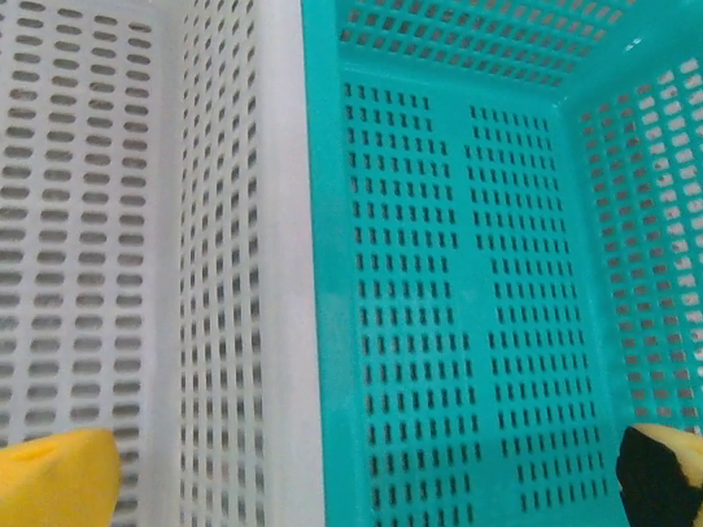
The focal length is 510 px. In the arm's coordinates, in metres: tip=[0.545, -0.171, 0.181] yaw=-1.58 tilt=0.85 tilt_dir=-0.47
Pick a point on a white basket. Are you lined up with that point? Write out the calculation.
White basket: pixel (127, 92)
Spot straight below the gripper: (278, 439)
Offset right in the picture: about -0.055 m
Offset up in the picture: about 0.160 m
Picture right, in the arm's axes = (cos(yaw), sin(yaw)) = (cos(-1.58), sin(-1.58)) = (-0.009, -1.000)
Picture up, in the arm's axes = (-sin(yaw), cos(yaw)) = (1.000, -0.009)
Move = offset right * picture right + offset up * picture up = -0.055 * (-0.009, -1.000) + 0.160 * (1.000, -0.009) = (0.160, 0.054) m
Target = tip + move = (0.545, -0.171) + (0.160, 0.054) = (0.705, -0.117) m
Distance to move = sqrt(0.160^2 + 0.054^2) = 0.169 m
Lined up (within 0.02 m)? 0.169 >= 0.02, so no
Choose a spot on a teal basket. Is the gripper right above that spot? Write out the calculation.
Teal basket: pixel (549, 255)
Spot straight below the gripper: (278, 439)
Offset right in the picture: about 0.205 m
Offset up in the picture: about 0.105 m
Picture right, in the arm's axes = (cos(yaw), sin(yaw)) = (cos(-1.58), sin(-1.58)) = (-0.009, -1.000)
Picture up, in the arm's axes = (-sin(yaw), cos(yaw)) = (1.000, -0.009)
Move = offset right * picture right + offset up * picture up = 0.205 * (-0.009, -1.000) + 0.105 * (1.000, -0.009) = (0.103, -0.206) m
Target = tip + move = (0.545, -0.171) + (0.103, -0.206) = (0.648, -0.377) m
Distance to move = sqrt(0.103^2 + (-0.206)^2) = 0.230 m
Lined up (within 0.02 m)? 0.230 >= 0.02, so no
